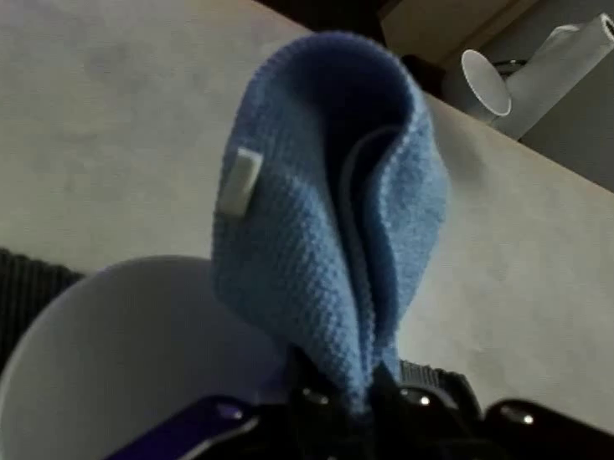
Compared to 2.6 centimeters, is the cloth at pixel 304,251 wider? yes
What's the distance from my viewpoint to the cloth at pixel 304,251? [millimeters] about 131 millimeters
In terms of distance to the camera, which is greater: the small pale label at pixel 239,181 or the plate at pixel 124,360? the plate
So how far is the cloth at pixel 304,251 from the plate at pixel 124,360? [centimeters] about 6.4 centimeters
